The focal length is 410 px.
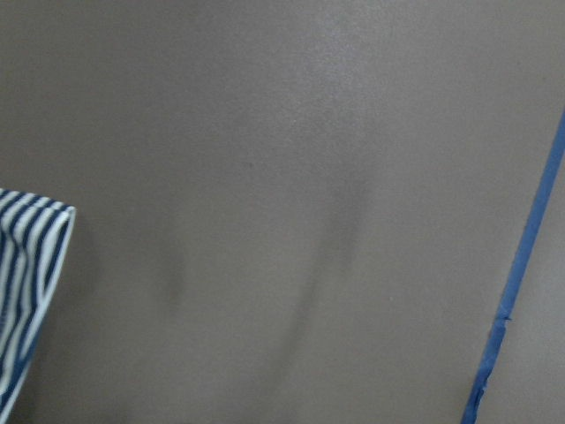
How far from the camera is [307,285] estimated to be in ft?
0.71

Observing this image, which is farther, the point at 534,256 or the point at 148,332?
the point at 534,256

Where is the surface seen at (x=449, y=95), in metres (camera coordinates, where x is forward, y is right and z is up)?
(0.240, 0.098, 0.068)

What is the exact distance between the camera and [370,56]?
0.23 meters

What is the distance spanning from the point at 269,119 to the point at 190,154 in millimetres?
45

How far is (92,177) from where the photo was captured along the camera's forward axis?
190mm

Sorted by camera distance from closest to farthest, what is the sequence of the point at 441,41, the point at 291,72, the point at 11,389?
the point at 11,389 < the point at 291,72 < the point at 441,41

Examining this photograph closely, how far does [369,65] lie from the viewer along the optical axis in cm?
22.6

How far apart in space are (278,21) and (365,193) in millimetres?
102

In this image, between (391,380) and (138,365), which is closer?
(138,365)

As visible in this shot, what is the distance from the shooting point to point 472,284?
24.4 cm

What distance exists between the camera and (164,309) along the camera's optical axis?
19.8 cm

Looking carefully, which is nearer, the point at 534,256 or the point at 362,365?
the point at 362,365

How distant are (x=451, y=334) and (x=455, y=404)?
0.04 meters

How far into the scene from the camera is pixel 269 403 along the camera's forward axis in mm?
213

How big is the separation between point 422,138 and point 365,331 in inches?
4.51

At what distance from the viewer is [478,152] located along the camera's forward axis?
24.5 cm

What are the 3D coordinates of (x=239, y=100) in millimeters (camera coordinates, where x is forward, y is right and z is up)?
(207, -22, 56)

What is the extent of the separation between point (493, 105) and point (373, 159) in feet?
0.29

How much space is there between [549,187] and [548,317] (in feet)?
0.27

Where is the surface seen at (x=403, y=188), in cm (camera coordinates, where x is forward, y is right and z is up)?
(23.2, 6.8, 1.3)

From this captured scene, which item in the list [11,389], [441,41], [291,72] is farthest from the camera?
[441,41]

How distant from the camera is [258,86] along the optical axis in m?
0.21
